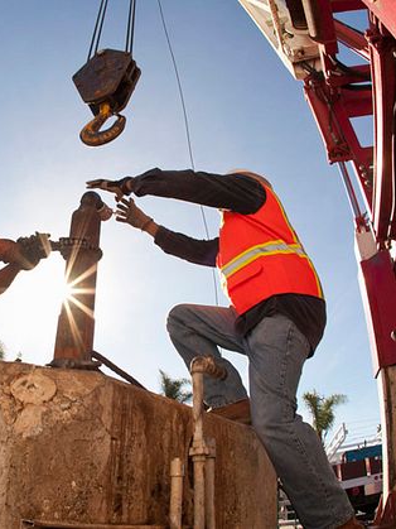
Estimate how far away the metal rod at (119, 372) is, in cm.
309.2
